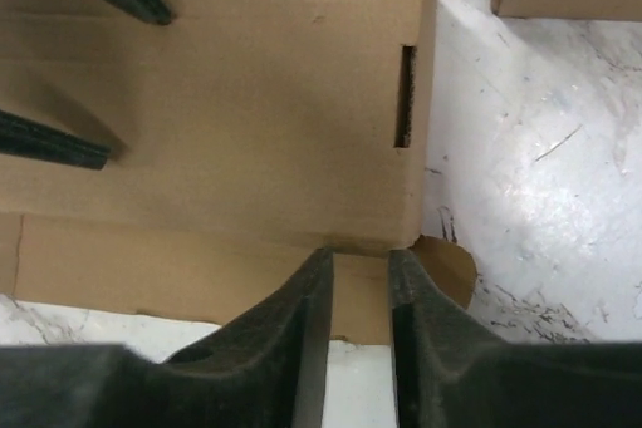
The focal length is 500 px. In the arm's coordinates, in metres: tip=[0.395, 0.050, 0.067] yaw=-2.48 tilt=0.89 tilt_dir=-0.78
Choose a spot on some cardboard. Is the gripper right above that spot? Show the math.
Cardboard: pixel (264, 118)
Going straight down, the gripper lands at: (360, 257)
Offset right in the picture ~ -0.029 m
Offset up in the picture ~ 0.042 m
Picture right, in the arm's axes = (cos(yaw), sin(yaw)) = (cos(-2.48), sin(-2.48)) = (-0.789, -0.614)
Picture up, in the arm's axes = (-sin(yaw), cos(yaw)) = (0.614, -0.789)
Move = offset right * picture right + offset up * picture up = -0.029 * (-0.789, -0.614) + 0.042 * (0.614, -0.789) = (0.049, -0.015) m
Goal = tip + move = (0.395, 0.050) + (0.049, -0.015) = (0.444, 0.035) m
Distance to move = sqrt(0.049**2 + (-0.015)**2) = 0.051 m
Lined up (within 0.02 m)? 0.051 >= 0.02, so no
